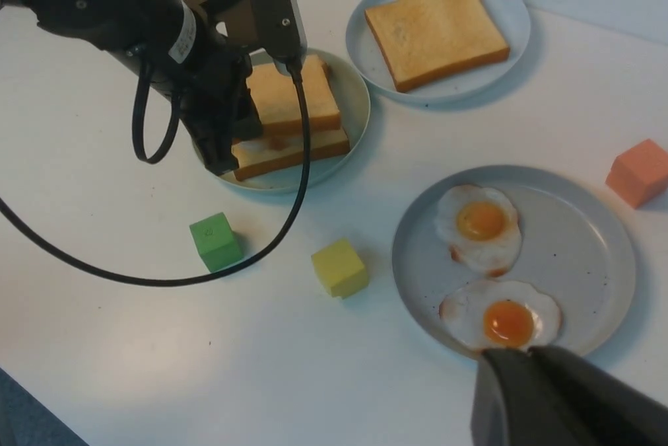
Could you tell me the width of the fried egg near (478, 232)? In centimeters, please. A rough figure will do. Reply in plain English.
The fried egg near (478, 232) is approximately 7 centimeters in width.
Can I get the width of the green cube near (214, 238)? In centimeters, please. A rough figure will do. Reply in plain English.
Side to side, the width of the green cube near (214, 238) is about 4 centimeters.
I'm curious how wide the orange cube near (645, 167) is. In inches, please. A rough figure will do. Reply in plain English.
A grasp on the orange cube near (645, 167) requires a jaw opening of about 2 inches.
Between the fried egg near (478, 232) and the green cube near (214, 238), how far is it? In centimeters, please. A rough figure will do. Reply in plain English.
The 3D distance between the green cube near (214, 238) and the fried egg near (478, 232) comes to 23 centimeters.
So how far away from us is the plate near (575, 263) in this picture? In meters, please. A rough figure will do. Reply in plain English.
The plate near (575, 263) has a depth from the camera of 0.51 meters.
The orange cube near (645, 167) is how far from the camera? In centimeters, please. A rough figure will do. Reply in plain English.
Looking through the camera, the orange cube near (645, 167) is about 51 centimeters away.
